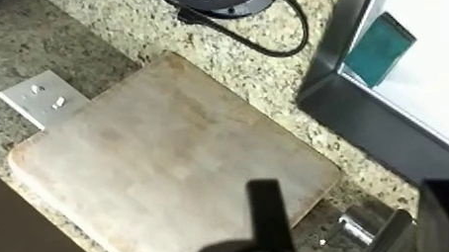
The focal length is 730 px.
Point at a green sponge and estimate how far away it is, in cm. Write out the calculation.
Position in the image: (388, 40)
Endpoints: (357, 75), (399, 25)
Span in pixels = sqrt((399 - 357)^2 + (75 - 25)^2) = 65 px
Actual span ≈ 10.8 cm
Depth = focal length * actual span / span in pixels = 730 * 10.8 / 65 = 121.3 cm
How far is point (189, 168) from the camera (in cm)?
109.9
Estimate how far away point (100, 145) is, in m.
1.091
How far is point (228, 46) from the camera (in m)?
1.196
